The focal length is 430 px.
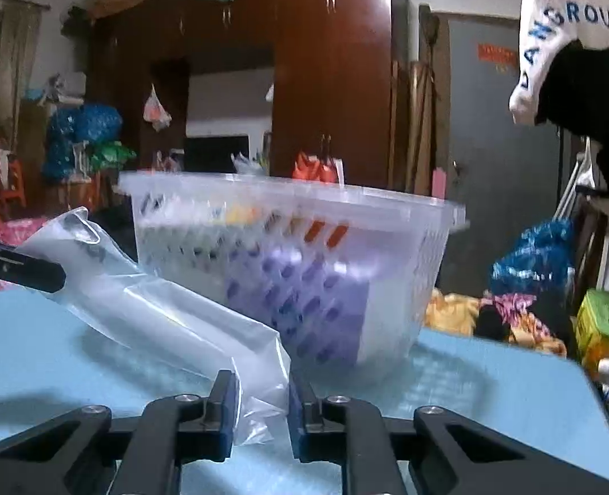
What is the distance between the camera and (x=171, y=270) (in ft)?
1.158

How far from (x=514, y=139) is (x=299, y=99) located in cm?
142.2

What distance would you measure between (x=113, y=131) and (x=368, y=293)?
3.371 m

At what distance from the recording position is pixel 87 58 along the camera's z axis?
135.86 inches

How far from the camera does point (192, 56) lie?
298.8 centimetres

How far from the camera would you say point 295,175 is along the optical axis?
268.3 cm

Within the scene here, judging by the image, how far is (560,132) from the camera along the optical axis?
7.765 ft

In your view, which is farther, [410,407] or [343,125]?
[343,125]

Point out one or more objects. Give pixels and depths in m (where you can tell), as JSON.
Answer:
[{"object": "clear plastic bag", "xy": [174, 320]}, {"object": "slotted plastic basket", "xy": [386, 292], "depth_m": 0.269}]

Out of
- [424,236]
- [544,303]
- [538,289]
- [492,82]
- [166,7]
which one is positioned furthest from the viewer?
[166,7]

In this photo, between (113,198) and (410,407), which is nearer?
(410,407)

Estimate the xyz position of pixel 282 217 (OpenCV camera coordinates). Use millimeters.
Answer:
(-14, -20, 278)

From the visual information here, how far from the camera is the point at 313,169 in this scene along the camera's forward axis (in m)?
2.617

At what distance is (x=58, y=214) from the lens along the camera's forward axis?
301.9 cm

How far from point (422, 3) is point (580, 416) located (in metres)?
3.254

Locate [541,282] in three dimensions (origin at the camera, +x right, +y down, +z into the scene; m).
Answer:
(0.872, 0.112, 1.391)

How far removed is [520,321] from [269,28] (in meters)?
2.433

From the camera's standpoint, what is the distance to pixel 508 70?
7.866 ft
